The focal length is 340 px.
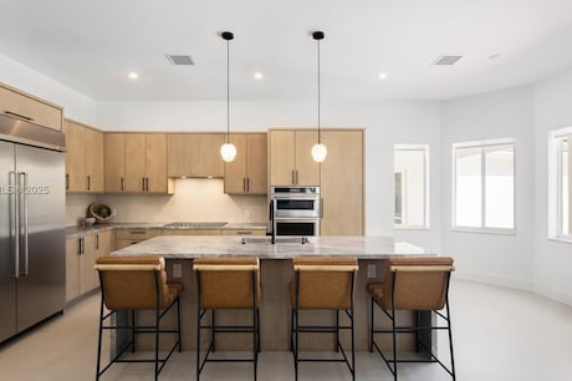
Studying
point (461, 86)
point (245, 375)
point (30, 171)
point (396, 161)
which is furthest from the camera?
point (396, 161)

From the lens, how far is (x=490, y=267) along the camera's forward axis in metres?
5.28

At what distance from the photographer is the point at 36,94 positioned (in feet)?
14.3

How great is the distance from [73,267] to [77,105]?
2.53 m

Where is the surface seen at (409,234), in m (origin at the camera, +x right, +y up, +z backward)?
(2.09, -0.74, -5.79)

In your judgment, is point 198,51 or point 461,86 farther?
point 461,86

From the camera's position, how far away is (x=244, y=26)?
3.15 metres

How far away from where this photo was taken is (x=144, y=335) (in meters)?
3.01

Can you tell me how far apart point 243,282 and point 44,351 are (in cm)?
210

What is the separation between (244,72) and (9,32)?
2.37 m

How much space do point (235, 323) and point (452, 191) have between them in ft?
14.0

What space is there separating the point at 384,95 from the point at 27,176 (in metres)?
4.71

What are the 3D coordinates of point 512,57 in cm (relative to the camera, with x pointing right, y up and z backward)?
(256, 150, -387)

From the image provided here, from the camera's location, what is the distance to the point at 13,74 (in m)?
4.00

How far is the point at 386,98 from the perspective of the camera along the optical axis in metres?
5.61

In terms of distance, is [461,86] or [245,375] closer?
[245,375]

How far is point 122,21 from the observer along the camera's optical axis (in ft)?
10.1

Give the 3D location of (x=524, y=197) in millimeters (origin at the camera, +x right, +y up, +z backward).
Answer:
(3453, -96, -4972)

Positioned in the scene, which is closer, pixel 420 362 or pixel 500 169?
pixel 420 362

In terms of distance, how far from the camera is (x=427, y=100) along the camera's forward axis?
18.6ft

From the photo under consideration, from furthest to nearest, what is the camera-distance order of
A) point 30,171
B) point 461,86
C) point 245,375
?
point 461,86, point 30,171, point 245,375

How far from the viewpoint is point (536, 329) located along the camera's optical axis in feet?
11.6

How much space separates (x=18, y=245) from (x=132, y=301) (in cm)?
148
